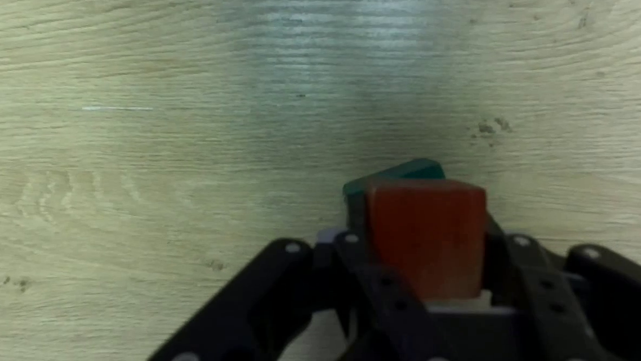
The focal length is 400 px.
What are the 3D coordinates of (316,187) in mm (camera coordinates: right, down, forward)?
(-2, 4, 239)

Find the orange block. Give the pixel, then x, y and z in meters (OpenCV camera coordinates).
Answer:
(430, 238), at (0.039, 0.021, 0.141)

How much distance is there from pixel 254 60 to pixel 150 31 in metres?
0.063

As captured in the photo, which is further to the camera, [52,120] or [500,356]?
[52,120]

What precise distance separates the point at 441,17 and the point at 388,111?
6.1 cm

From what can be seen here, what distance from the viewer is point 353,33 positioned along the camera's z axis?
229 mm

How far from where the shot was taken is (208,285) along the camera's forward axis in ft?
0.814

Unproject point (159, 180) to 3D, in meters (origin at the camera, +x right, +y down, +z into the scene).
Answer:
(-0.097, 0.000, 0.243)

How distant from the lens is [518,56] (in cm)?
22.5

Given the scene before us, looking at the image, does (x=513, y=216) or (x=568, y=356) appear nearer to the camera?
(x=568, y=356)

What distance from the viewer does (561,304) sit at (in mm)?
89

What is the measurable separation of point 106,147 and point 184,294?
10.1cm

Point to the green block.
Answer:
(397, 174)

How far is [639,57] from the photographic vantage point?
221mm

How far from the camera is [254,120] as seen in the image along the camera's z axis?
0.778 feet

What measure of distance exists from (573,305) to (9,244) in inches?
11.79

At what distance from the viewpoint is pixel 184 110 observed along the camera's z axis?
239 millimetres

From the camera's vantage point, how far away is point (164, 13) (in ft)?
0.769
